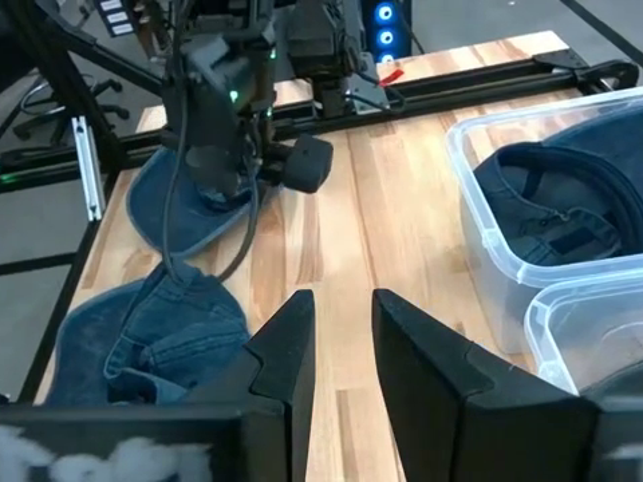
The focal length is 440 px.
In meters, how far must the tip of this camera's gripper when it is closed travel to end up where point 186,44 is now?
0.283

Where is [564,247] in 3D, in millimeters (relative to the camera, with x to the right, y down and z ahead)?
(239, 6, 433)

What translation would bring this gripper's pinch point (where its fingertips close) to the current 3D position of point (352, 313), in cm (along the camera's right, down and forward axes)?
(2.5, 5.9, 35.0)

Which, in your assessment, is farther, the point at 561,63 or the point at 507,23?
the point at 507,23

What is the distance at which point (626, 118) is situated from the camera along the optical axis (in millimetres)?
374

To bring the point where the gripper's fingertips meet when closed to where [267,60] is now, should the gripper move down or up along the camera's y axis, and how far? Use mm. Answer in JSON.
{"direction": "up", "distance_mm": 176}

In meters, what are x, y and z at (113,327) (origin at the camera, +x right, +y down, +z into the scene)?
(-0.222, 0.092, 0.457)

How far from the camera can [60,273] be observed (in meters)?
1.776

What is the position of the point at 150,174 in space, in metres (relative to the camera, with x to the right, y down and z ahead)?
(-0.229, -0.089, 0.576)

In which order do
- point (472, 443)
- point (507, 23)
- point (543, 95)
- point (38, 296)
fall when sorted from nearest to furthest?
1. point (472, 443)
2. point (543, 95)
3. point (38, 296)
4. point (507, 23)

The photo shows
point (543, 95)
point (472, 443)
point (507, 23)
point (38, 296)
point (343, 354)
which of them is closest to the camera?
point (472, 443)

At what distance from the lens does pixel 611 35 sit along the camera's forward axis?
2.250m

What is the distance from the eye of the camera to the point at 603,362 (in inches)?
13.12

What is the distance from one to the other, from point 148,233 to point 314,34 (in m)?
0.335

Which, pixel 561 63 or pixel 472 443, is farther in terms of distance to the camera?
pixel 561 63

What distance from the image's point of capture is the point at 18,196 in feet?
7.248

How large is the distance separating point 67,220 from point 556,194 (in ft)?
6.988

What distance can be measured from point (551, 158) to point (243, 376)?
41.6 centimetres

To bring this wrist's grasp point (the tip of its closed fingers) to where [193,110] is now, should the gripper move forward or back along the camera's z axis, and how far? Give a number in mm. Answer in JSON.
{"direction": "forward", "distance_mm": 241}

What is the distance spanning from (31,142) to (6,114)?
53.4 centimetres

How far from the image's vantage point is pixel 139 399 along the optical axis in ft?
1.267

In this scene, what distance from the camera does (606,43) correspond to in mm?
2220

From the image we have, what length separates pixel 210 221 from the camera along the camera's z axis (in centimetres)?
57.0

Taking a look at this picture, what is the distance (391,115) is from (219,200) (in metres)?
0.291

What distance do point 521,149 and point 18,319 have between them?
1.887 meters

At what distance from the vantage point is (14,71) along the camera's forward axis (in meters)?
2.809
